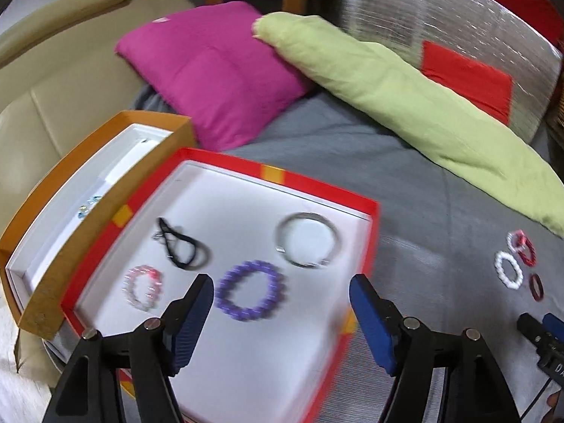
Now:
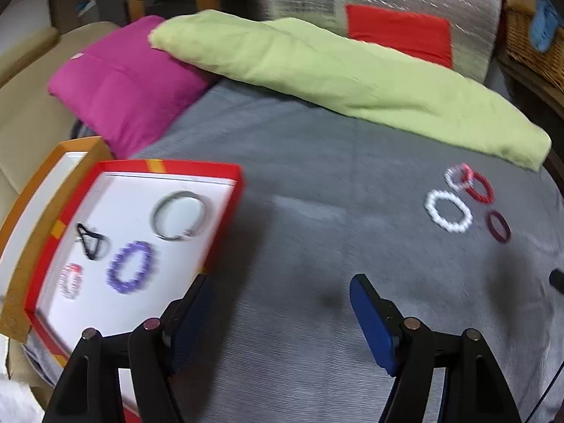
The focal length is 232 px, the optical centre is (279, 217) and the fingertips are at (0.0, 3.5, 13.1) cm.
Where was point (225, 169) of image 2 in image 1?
[359, 200]
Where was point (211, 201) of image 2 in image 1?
[342, 231]
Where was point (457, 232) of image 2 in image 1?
[513, 289]
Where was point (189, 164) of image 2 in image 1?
[315, 183]
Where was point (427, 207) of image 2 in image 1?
[496, 265]
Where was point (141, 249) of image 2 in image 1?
[265, 272]
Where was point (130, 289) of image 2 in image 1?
[253, 317]
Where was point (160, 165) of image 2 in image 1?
[278, 175]
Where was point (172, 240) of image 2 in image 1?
[302, 267]
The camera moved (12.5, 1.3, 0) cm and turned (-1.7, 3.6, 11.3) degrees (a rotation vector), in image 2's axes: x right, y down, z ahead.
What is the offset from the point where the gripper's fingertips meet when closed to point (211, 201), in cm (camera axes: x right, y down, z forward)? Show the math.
Match in image 1: (342, 231)
Lens distortion: small
With the camera's turn undone = (342, 231) rotated by (1.7, -3.6, -11.3) degrees = (327, 213)
Disparity in x = 327 - 211 = 116 px
Pixels from centre = 327 - 279 = 48 px
Depth = (focal length * move right - pixels from centre * move ahead) / disparity = (232 * 12.5 - 48 * 0) / 116 = (2900 - 0) / 116 = 2900 / 116 = 25.0 cm
Right of the camera: about -7.6 cm
Down from the camera: about -1.8 cm
Offset = (right, down, depth) - fingertips = (-7.6, -1.8, 25.0) - (0.0, 3.5, 13.1) = (-7.6, -5.3, 11.9) cm
Between the fingers? no
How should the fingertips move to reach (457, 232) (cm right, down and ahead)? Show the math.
Match in image 1: (513, 289)
Lens distortion: too large to triangulate
Depth: about 21.0 cm
Right of the camera: about 20.7 cm
Down from the camera: about 1.8 cm
Offset = (right, down, depth) - fingertips = (20.7, 1.8, 21.0) - (0.0, 3.5, 13.1) = (20.7, -1.7, 7.9) cm
Between the fingers? no
